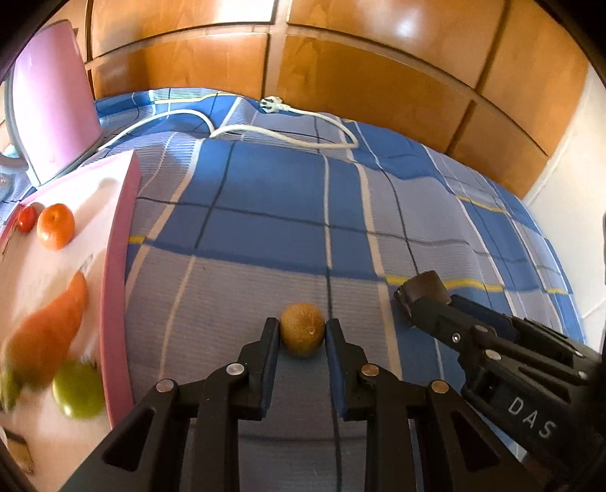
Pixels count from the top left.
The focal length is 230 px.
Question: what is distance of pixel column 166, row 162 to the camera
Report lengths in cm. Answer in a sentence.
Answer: The distance from the camera to pixel column 166, row 162 is 20 centimeters.

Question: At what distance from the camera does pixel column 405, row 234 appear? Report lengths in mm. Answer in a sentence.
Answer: The camera sees pixel column 405, row 234 at a depth of 199 millimeters.

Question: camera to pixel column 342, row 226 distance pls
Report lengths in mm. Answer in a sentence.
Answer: Pixel column 342, row 226 lies at roughly 190 millimeters from the camera.

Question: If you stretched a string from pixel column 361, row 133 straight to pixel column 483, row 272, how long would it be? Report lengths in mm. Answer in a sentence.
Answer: The vector from pixel column 361, row 133 to pixel column 483, row 272 has a length of 263 millimeters.

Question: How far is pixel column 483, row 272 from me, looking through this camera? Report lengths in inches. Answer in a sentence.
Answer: The distance from the camera to pixel column 483, row 272 is 8 inches.

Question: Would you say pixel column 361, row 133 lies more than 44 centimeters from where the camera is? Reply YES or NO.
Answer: NO

